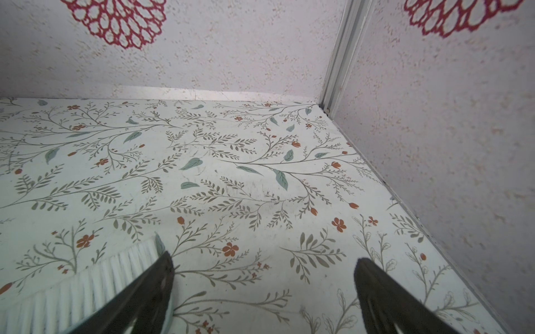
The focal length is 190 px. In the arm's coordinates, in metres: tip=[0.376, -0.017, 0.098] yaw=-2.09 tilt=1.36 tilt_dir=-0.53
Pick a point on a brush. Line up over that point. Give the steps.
Brush: pixel (87, 285)
Going straight down, the gripper lands at: (255, 321)
Error right in the image ≈ -0.139 m
Error up in the image ≈ 0.020 m
Image right, in the arm's axes = (cos(yaw), sin(yaw)) = (cos(-2.09), sin(-2.09)) = (-0.496, -0.868)
Image up, in the arm's axes = (-sin(yaw), cos(yaw)) = (0.868, -0.496)
Move = error right * image right + error up * image up = -0.139 * (-0.496, -0.868) + 0.020 * (0.868, -0.496) = (0.086, 0.111) m
Target = tip + move = (0.376, -0.017) + (0.086, 0.111) = (0.462, 0.094) m
Distance to move = sqrt(0.086^2 + 0.111^2) = 0.140 m
Lined up already (within 0.02 m)? 0.140 >= 0.02, so no
